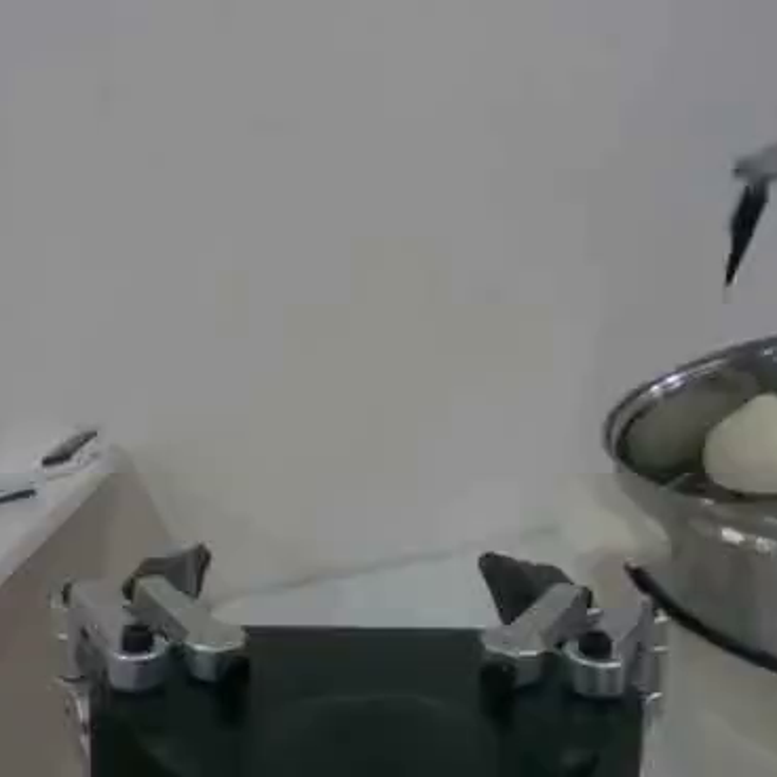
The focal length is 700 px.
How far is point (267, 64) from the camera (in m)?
0.677
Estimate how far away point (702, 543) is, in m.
0.310
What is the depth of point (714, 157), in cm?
63.4
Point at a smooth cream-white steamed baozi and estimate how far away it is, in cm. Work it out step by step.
Location: (773, 446)
Opposite edges: (772, 395), (772, 495)
Span in pixels = 495 − 395 = 100 px
Actual span ≈ 6.4 cm
Depth = focal length × actual span ÷ span in pixels = 700 × 6.4 ÷ 100 = 44.8 cm
